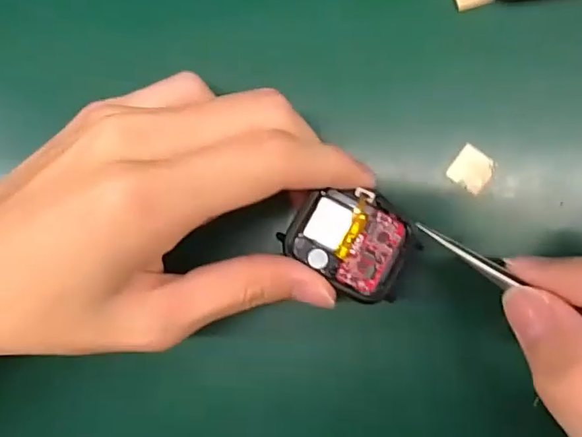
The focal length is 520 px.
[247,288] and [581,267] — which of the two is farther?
[247,288]

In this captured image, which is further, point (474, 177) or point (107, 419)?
point (107, 419)

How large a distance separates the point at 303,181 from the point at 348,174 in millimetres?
21

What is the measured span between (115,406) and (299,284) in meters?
0.13

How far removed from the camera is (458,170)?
21.3cm

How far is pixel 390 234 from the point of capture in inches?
7.75

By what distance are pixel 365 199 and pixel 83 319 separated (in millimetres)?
107

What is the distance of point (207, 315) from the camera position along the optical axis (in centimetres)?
18.5

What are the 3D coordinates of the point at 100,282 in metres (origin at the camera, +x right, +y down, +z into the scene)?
(-0.060, 0.020, 0.165)

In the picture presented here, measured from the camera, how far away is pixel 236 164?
0.533 feet

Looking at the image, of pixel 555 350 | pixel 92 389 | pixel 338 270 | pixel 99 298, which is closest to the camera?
pixel 555 350

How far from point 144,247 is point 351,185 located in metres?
0.08

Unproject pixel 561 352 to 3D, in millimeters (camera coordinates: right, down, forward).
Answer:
(77, 38, 148)

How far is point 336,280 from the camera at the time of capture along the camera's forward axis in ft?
0.63

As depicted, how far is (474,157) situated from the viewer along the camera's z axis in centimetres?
21.2

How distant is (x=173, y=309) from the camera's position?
7.18 inches

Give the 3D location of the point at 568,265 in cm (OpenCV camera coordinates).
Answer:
(8.4, 1.4, 16.0)

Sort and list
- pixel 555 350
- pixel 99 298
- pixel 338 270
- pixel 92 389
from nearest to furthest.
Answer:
1. pixel 555 350
2. pixel 99 298
3. pixel 338 270
4. pixel 92 389

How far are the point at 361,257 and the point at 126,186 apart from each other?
0.292ft

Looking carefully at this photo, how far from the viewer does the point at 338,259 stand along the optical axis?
0.20m

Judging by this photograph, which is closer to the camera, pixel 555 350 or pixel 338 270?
pixel 555 350

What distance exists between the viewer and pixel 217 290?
0.19 m
